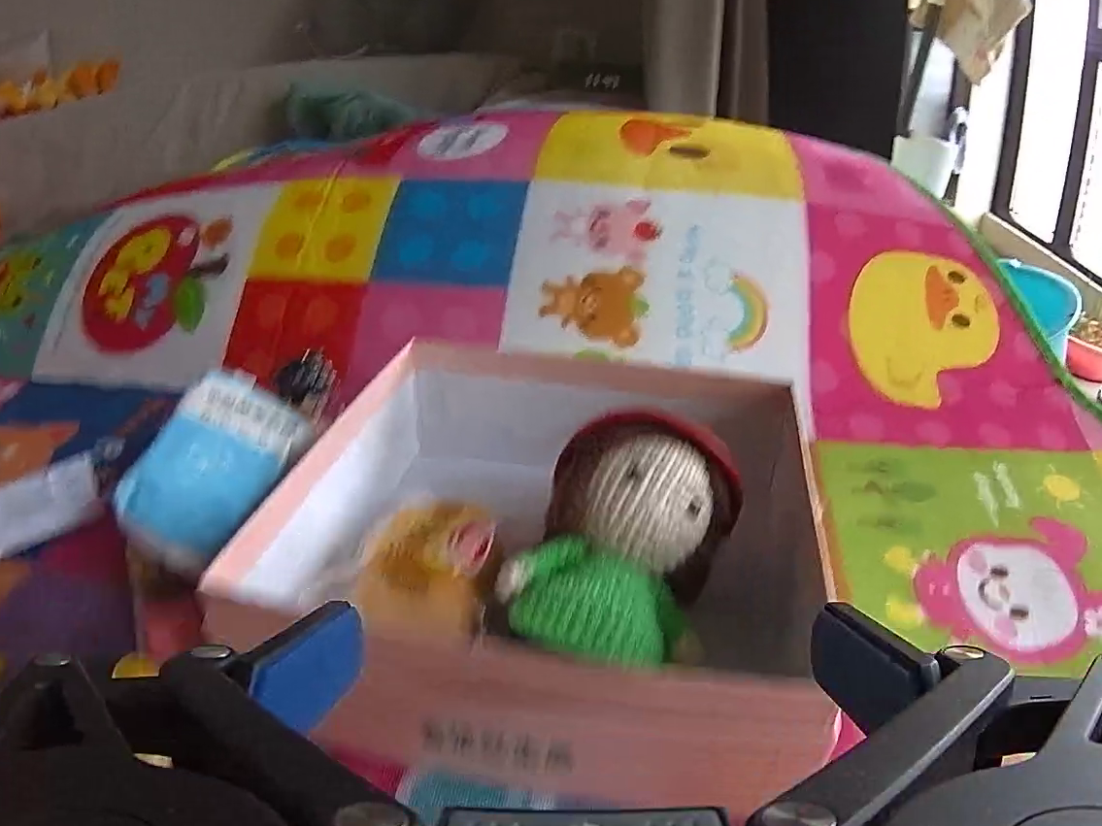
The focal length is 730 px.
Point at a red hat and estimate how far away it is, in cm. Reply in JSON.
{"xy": [680, 427], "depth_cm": 28.8}
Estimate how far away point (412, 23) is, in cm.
110.0
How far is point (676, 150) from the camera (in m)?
0.530
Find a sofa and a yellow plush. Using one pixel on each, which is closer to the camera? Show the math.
Sofa: pixel (89, 122), depth ≈ 112.2 cm
Yellow plush: pixel (429, 559), depth ≈ 26.2 cm
Depths: 26.2 < 112.2
Closer: yellow plush
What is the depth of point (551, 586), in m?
0.253
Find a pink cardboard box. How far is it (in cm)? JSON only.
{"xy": [478, 685], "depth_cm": 19.5}
